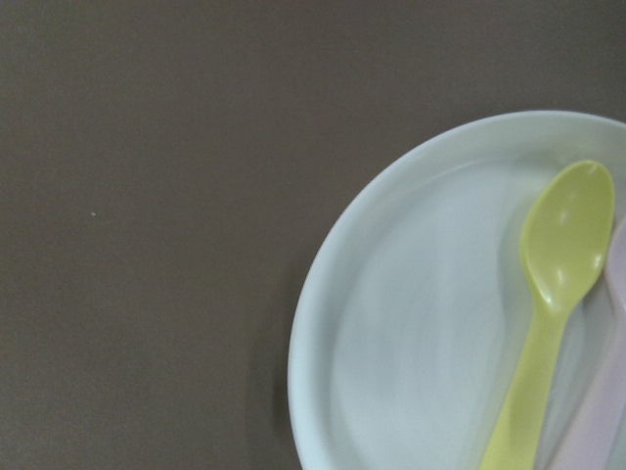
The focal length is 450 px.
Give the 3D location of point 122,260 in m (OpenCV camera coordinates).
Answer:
(-0.072, 0.009, 0.172)

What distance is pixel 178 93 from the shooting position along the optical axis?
0.17m

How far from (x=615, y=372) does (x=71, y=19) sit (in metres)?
0.24

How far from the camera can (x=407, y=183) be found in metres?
0.16

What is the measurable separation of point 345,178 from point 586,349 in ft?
0.36

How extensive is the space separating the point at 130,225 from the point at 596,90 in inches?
7.53

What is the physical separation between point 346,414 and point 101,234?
11.4 cm

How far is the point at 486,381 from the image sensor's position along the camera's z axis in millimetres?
172

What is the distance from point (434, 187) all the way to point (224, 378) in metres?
0.11

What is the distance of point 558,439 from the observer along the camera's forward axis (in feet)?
0.55

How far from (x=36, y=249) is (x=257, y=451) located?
0.11m

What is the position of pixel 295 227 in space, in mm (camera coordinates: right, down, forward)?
(-7, -4, 176)

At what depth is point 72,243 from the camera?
0.560ft

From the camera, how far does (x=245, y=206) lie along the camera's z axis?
175 millimetres

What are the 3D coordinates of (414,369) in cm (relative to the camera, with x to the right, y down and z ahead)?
(3.8, 5.0, 17.1)

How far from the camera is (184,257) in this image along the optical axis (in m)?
0.17

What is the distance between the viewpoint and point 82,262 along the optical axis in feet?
0.56

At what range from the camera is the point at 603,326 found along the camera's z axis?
168 millimetres
